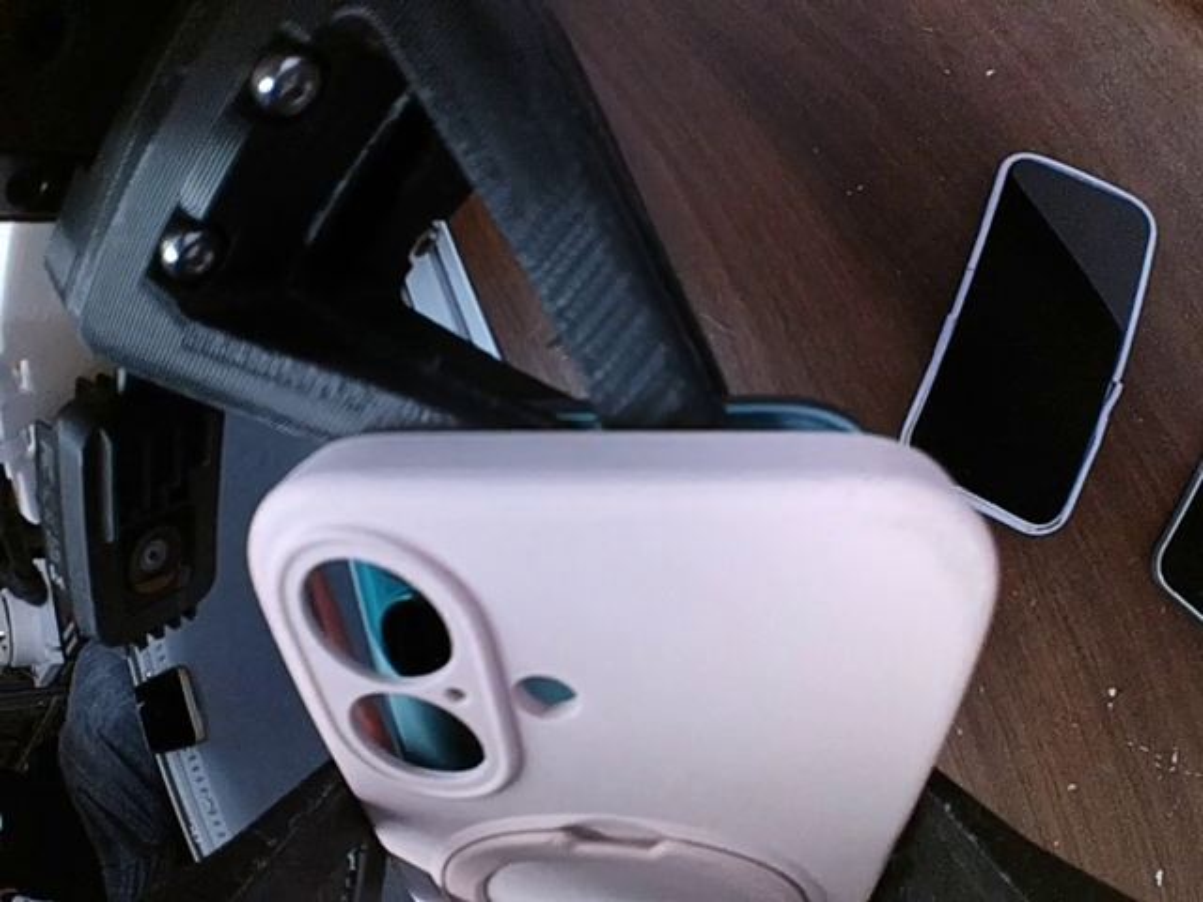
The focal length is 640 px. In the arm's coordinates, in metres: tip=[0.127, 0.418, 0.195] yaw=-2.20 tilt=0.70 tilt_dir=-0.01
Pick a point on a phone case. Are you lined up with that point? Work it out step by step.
Phone case: at (754, 609)
Spot straight below the gripper: (620, 788)
Gap right in the image ~ 0.030 m
Gap up in the image ~ 0.035 m
Image right, in the arm's axes = (cos(yaw), sin(yaw)) = (cos(-2.20), sin(-2.20)) = (-0.589, -0.808)
Image up, in the arm's axes = (-sin(yaw), cos(yaw)) = (0.808, -0.589)
Move = gap right * image right + gap up * image up = 0.030 * (-0.589, -0.808) + 0.035 * (0.808, -0.589) = (0.011, -0.045) m
New position = tip + move = (0.127, 0.418) + (0.011, -0.045) = (0.138, 0.373) m
Distance to move = sqrt(0.011**2 + (-0.045)**2) = 0.046 m
Lined up (within 0.02 m)? 0.046 >= 0.02, so no
